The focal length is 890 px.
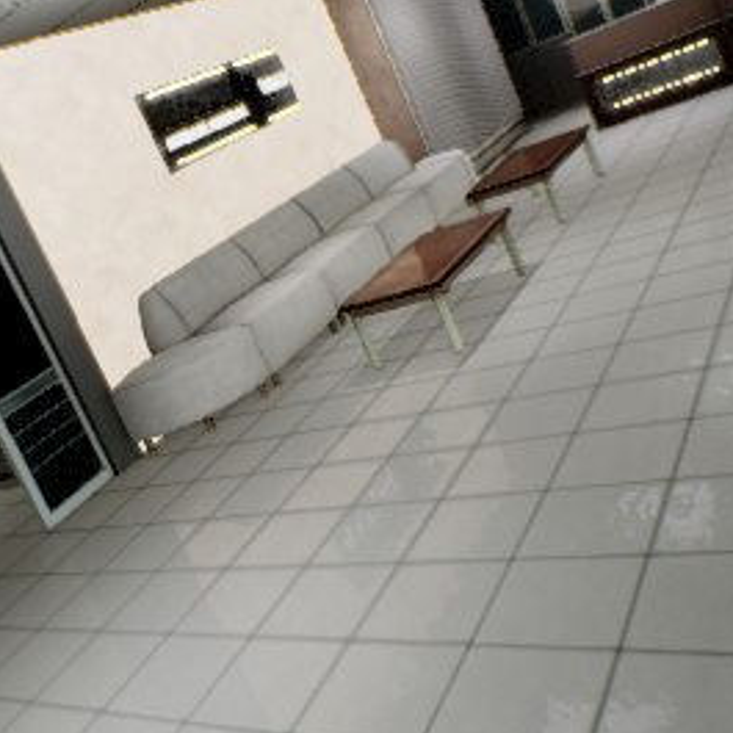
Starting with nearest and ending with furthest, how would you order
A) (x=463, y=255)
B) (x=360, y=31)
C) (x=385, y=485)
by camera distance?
(x=385, y=485) → (x=463, y=255) → (x=360, y=31)

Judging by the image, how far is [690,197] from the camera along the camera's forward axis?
24.6 ft

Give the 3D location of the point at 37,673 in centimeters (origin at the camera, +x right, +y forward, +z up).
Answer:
(-161, 418, -150)

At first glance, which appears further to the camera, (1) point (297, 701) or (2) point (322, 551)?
(2) point (322, 551)

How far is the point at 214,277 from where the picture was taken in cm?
753

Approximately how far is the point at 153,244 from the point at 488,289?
2.75m

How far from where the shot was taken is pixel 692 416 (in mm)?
4286

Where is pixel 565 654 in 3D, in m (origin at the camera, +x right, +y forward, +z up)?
(0.59, 3.13, -0.91)

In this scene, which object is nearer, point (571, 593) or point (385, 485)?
point (571, 593)

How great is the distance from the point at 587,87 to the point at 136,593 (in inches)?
368

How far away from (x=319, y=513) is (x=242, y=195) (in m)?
4.61

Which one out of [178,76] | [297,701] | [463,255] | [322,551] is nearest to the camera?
[297,701]

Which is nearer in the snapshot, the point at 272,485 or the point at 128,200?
the point at 272,485

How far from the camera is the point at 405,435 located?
5.24 metres

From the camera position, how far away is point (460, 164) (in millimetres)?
10616

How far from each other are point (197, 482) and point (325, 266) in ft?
8.94

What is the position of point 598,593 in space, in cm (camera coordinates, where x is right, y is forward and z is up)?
(75, 336, -76)

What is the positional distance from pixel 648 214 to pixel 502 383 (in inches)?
111

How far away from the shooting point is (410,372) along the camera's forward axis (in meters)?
6.20

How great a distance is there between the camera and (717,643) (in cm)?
297

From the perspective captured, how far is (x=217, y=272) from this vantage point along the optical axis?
299 inches

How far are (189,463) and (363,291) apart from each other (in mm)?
1753

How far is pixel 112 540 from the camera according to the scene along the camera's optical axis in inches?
212
